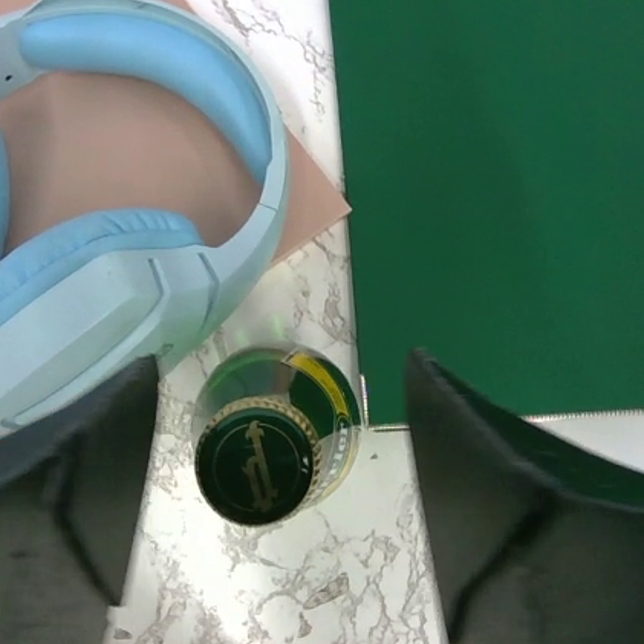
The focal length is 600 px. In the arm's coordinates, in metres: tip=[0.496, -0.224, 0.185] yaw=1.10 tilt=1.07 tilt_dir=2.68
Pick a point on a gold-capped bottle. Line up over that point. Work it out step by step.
Gold-capped bottle: at (276, 412)
Going straight down, the gripper lands at: (280, 370)
Gap right in the image ≈ 0.000 m
Gap up in the image ≈ -0.010 m
Image right, in the arm's axes = (cos(yaw), sin(yaw)) = (cos(1.10), sin(1.10)) = (0.454, 0.891)
Image up, in the arm's axes = (-sin(yaw), cos(yaw)) = (-0.891, 0.454)
Move = gap right × image right + gap up × image up = 0.000 × (0.454, 0.891) + (-0.010) × (-0.891, 0.454) = (0.009, -0.005) m
Goal = tip + move = (0.496, -0.224) + (0.009, -0.005) = (0.505, -0.229) m
Distance to move = √(0.009² + (-0.005)²) = 0.010 m
Already lined up (within 0.02 m)? 0.010 < 0.02, so yes
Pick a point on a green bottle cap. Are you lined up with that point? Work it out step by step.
Green bottle cap: at (256, 461)
Going straight down, the gripper lands at: (280, 370)
Gap right in the image ≈ -0.004 m
Gap up in the image ≈ -0.020 m
Image right, in the arm's axes = (cos(yaw), sin(yaw)) = (cos(1.10), sin(1.10)) = (0.454, 0.891)
Image up, in the arm's axes = (-sin(yaw), cos(yaw)) = (-0.891, 0.454)
Move = gap right × image right + gap up × image up = -0.004 × (0.454, 0.891) + (-0.020) × (-0.891, 0.454) = (0.016, -0.013) m
Goal = tip + move = (0.496, -0.224) + (0.016, -0.013) = (0.512, -0.237) m
Distance to move = √(0.016² + (-0.013)²) = 0.021 m
Lined up (within 0.02 m)? 0.021 ≥ 0.02, so no
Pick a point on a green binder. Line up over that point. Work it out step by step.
Green binder: at (551, 91)
Going straight down, the gripper lands at: (280, 370)
Gap right in the image ≈ 0.130 m
Gap up in the image ≈ 0.145 m
Image right, in the arm's axes = (cos(yaw), sin(yaw)) = (cos(1.10), sin(1.10)) = (0.454, 0.891)
Image up, in the arm's axes = (-sin(yaw), cos(yaw)) = (-0.891, 0.454)
Move = gap right × image right + gap up × image up = 0.130 × (0.454, 0.891) + 0.145 × (-0.891, 0.454) = (-0.070, 0.182) m
Goal = tip + move = (0.496, -0.224) + (-0.070, 0.182) = (0.426, -0.042) m
Distance to move = √((-0.070)² + 0.182²) = 0.195 m
Already lined up (within 0.02 m)? 0.195 ≥ 0.02, so no
